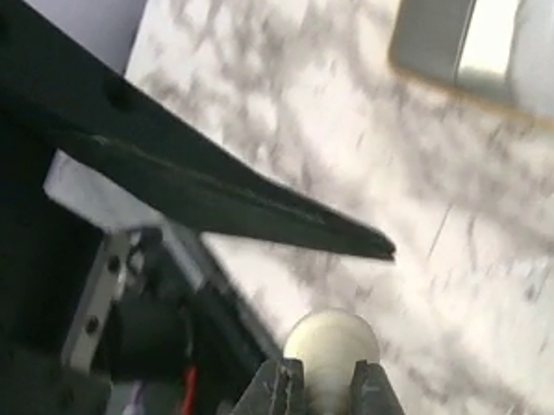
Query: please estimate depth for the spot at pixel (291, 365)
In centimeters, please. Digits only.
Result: 13.8
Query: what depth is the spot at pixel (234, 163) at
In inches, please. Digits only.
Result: 8.3
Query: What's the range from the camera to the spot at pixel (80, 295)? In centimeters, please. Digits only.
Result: 23.6
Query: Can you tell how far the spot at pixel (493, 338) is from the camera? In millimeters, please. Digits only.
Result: 375
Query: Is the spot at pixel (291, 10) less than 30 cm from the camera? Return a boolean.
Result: False
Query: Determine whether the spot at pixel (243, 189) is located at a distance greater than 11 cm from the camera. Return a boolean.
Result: True
